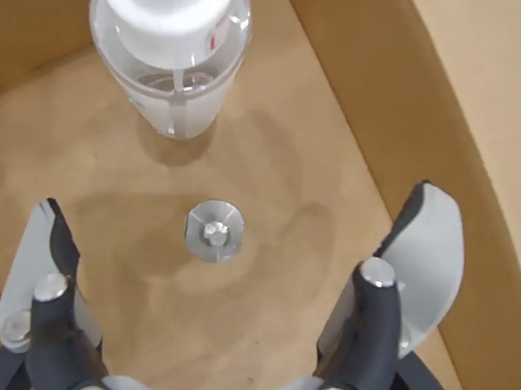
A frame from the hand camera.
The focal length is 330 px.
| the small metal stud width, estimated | 3.1 cm. |
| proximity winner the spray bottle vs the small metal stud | The spray bottle. |
